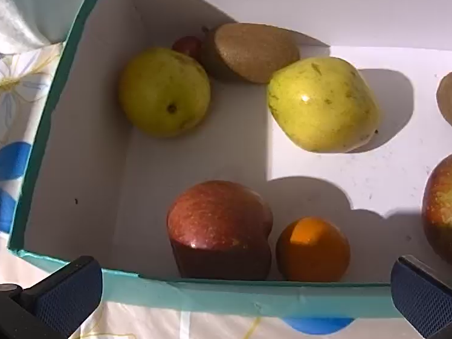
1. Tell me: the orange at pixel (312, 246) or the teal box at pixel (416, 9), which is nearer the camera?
the orange
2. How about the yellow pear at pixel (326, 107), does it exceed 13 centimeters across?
no
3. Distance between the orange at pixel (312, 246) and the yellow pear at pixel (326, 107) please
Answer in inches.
~3.1 inches
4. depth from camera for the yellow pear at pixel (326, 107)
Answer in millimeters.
~258 millimeters
